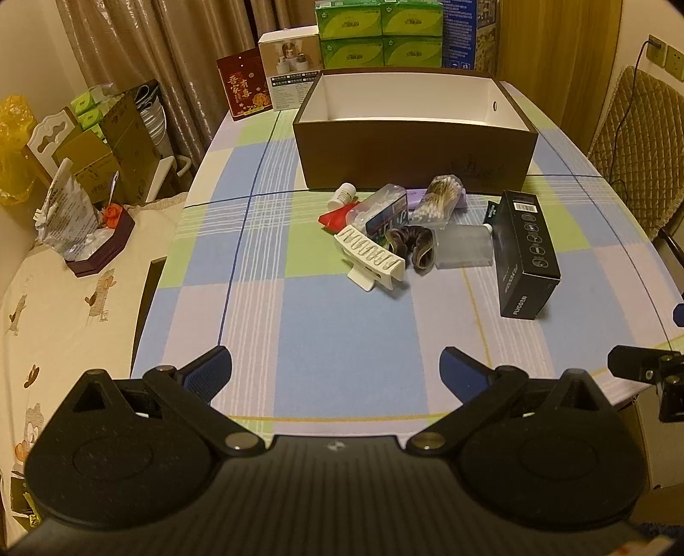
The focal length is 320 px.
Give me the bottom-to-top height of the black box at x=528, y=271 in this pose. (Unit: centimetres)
I'd say 7.9 cm.

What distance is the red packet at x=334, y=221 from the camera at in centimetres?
Approximately 40.9 cm.

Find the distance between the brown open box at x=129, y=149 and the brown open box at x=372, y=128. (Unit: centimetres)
They're about 113.7 cm apart.

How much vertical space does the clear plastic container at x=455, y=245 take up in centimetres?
I'd say 3.0 cm.

